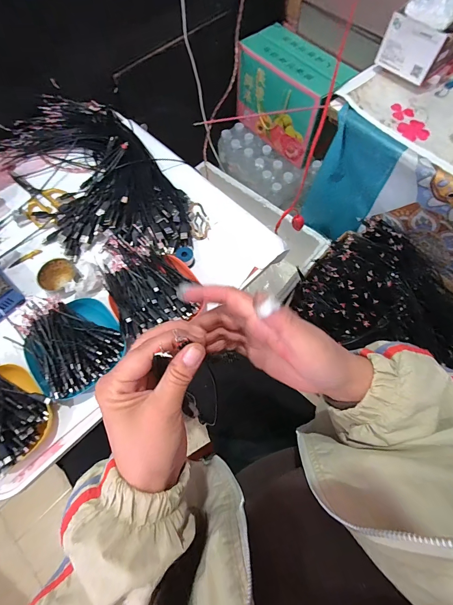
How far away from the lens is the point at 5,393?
417 millimetres

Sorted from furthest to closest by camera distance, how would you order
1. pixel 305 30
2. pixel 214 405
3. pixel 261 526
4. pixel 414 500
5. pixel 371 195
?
pixel 305 30 → pixel 371 195 → pixel 214 405 → pixel 261 526 → pixel 414 500

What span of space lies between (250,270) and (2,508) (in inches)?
38.10

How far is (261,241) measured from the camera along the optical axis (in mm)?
554

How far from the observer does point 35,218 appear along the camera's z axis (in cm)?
58.2

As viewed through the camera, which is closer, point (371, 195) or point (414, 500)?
point (414, 500)

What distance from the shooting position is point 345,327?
0.69 metres

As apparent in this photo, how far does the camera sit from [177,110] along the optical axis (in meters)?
0.91

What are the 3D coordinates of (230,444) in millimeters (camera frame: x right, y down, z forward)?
(7, 231, 495)

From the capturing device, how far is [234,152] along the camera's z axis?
104.8 cm

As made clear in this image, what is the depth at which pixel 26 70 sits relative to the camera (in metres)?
0.61

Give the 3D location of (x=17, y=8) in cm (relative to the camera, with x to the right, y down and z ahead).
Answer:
(-38.2, -53.9, 55.8)

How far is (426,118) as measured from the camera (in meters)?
0.64

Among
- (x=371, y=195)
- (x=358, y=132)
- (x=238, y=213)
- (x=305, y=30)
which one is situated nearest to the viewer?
(x=238, y=213)

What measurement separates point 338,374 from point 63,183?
643 mm

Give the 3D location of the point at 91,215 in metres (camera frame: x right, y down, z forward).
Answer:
(-0.241, -0.155, 0.545)

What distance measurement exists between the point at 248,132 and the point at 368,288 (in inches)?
28.62

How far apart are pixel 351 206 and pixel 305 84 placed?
0.35 m

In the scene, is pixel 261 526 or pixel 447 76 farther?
pixel 447 76

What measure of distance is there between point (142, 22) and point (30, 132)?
35.0 cm

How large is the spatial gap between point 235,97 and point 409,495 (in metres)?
1.15

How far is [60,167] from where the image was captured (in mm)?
631
